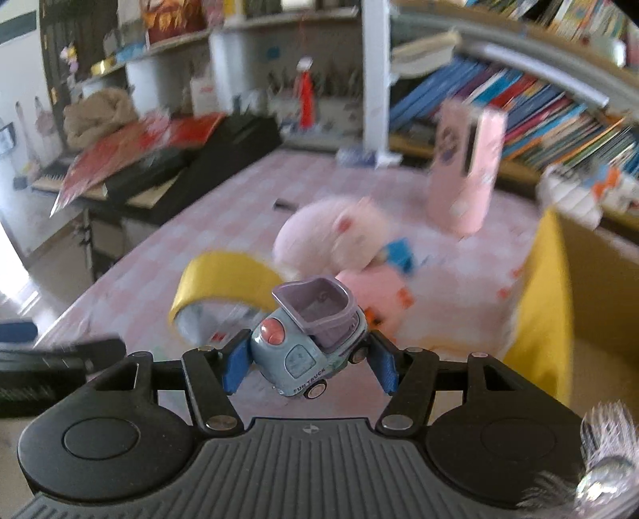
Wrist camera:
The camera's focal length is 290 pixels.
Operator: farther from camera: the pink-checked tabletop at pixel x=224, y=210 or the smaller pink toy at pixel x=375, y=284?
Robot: The pink-checked tabletop.
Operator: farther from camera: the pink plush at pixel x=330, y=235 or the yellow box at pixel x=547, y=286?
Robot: The pink plush.
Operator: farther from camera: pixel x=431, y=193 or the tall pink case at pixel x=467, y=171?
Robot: Pixel x=431, y=193.
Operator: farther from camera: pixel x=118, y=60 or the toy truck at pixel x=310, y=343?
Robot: Pixel x=118, y=60.
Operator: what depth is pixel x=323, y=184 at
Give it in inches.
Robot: 18.4 inches.
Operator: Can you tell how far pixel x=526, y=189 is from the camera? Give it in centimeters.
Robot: 44.2 centimeters.
